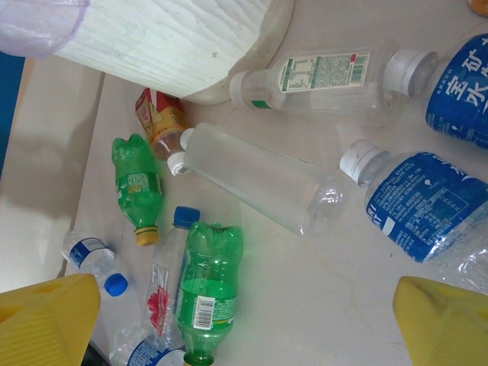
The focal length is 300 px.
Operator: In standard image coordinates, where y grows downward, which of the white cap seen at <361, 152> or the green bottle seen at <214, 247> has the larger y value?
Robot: the green bottle
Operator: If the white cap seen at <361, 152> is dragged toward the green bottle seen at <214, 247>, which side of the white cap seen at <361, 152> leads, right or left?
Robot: left
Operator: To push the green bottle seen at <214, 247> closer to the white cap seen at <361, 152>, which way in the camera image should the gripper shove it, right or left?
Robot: right
